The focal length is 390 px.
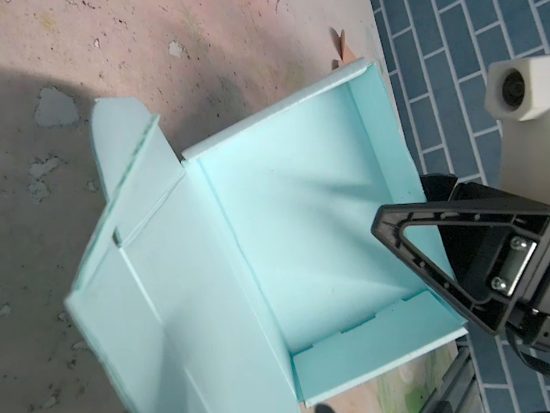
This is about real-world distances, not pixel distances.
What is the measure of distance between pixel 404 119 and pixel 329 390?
2.068ft

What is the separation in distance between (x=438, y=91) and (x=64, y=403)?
2.496 feet

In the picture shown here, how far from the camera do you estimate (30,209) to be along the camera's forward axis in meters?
0.147

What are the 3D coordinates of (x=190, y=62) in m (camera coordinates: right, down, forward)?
(-0.058, -0.089, 0.255)

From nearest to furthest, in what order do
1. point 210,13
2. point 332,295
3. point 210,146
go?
point 210,146
point 332,295
point 210,13

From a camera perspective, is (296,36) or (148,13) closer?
(148,13)

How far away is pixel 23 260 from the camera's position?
141mm

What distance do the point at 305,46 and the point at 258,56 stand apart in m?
0.111

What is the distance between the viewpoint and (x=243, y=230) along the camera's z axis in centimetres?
24.9

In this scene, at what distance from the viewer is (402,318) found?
264 millimetres

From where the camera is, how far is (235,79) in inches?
11.71

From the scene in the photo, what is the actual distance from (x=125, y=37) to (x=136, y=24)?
14 millimetres

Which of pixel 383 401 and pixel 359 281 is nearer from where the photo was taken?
pixel 359 281

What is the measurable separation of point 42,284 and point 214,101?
0.535ft

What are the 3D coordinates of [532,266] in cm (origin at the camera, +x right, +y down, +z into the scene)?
(12.3, 2.7, 21.0)

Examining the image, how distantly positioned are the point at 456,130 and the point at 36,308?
73.7cm

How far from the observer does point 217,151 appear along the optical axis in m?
0.235

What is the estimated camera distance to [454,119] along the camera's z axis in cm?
73.7

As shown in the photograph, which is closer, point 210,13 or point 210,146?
point 210,146

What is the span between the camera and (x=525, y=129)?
23.5 centimetres

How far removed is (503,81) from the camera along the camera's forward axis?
230 mm

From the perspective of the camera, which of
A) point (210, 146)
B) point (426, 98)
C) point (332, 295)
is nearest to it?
point (210, 146)

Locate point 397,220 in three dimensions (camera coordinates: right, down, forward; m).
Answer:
(0.062, 0.007, 0.215)
